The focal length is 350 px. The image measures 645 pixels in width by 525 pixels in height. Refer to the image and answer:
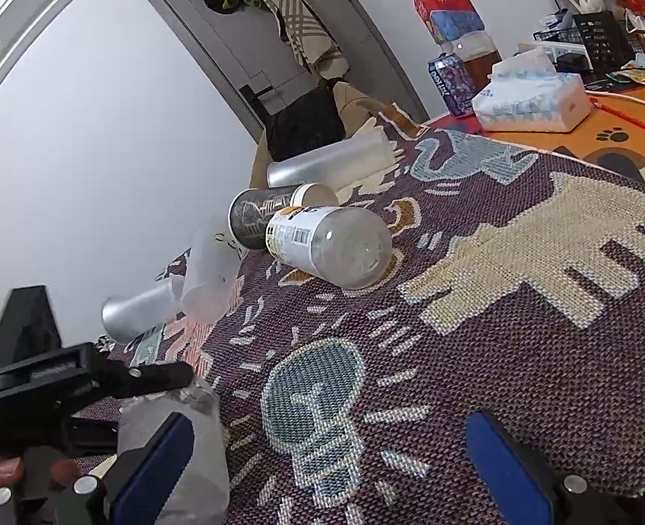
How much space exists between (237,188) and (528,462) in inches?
75.20

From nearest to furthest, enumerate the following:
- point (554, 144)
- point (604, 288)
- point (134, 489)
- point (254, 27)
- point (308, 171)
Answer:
point (134, 489), point (604, 288), point (554, 144), point (308, 171), point (254, 27)

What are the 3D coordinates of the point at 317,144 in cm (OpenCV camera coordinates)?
(-1.6, -37.6, 106.0)

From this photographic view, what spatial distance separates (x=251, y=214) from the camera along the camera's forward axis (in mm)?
427

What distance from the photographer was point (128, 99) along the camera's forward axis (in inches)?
60.05

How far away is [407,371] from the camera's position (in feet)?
0.596

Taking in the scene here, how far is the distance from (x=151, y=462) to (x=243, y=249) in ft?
1.376

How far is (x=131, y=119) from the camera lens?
5.160 ft

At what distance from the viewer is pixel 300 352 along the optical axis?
248mm

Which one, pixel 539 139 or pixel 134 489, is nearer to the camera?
pixel 134 489

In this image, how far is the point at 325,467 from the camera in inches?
6.24

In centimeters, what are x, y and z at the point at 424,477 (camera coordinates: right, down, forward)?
(4.5, 9.3, 12.6)

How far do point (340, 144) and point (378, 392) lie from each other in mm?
414

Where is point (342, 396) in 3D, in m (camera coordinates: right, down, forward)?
(0.012, 0.079, 0.194)

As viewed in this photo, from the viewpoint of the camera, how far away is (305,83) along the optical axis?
65.98 inches

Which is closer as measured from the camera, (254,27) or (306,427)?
(306,427)

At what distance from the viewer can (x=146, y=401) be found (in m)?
0.174

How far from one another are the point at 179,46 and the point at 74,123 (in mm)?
728

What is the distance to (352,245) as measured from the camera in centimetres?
25.6

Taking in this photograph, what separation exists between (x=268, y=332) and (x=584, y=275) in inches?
9.88

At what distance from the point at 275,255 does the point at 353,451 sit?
0.733ft

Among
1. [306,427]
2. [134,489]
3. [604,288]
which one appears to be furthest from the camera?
[306,427]
